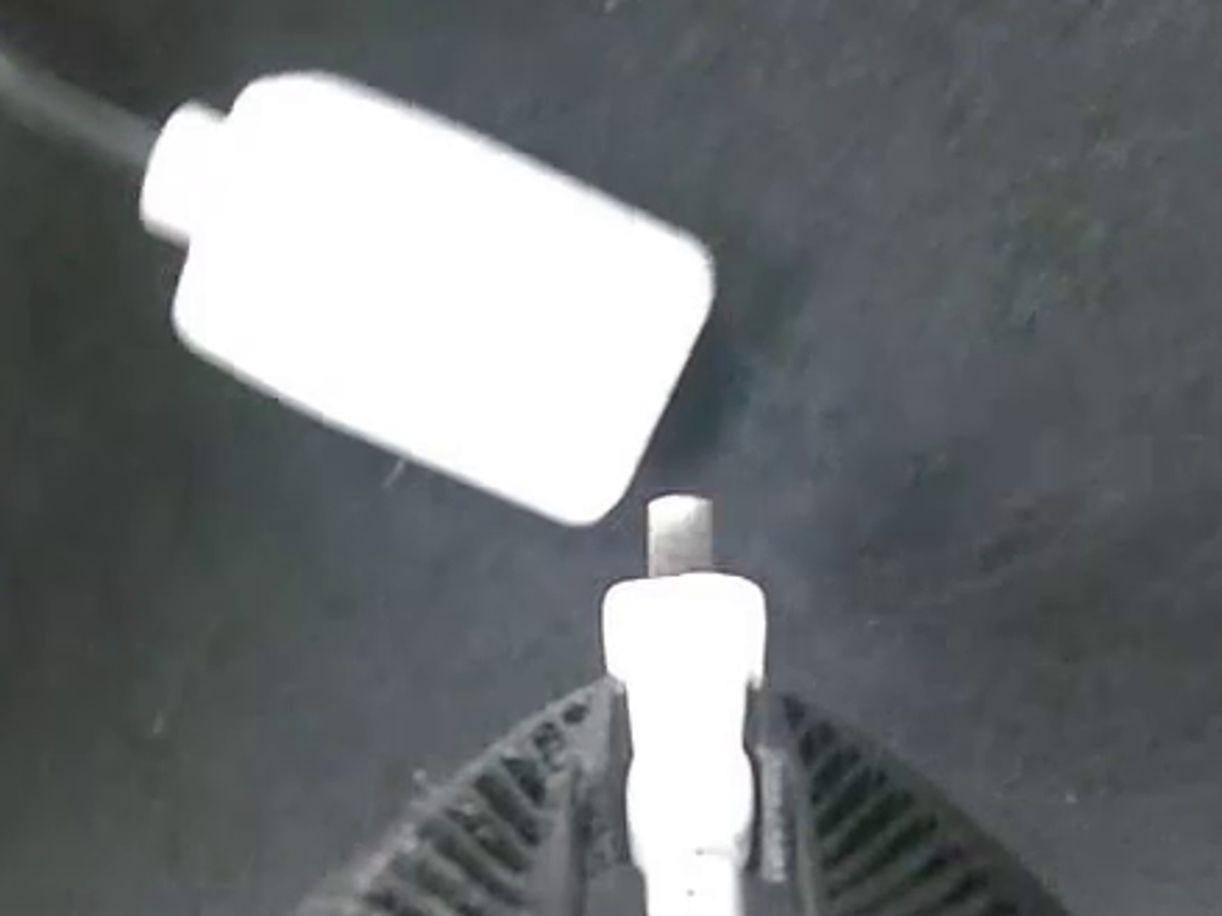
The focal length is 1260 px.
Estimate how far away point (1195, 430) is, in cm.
15.1
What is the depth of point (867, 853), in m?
0.104
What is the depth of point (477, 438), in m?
0.131
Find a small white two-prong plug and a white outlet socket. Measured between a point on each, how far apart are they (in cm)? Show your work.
Small white two-prong plug: pixel (686, 638), depth: about 12.6 cm
White outlet socket: pixel (435, 302), depth: about 12.6 cm
Difference across the image: about 4.2 cm
Depth difference = 12.6 - 12.6 = 0.0 cm
Straight-line distance = sqrt(difference across the image^2 + depth difference^2) = sqrt(4.2^2 + 0.0^2) = 4.2 cm
